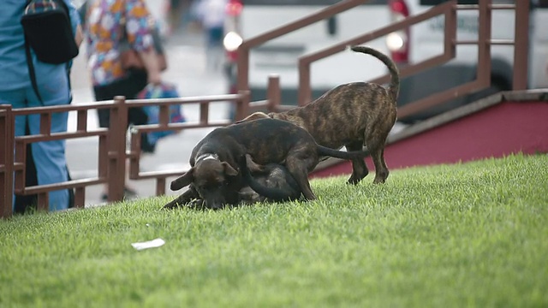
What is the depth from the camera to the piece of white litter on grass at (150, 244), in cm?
1316.4
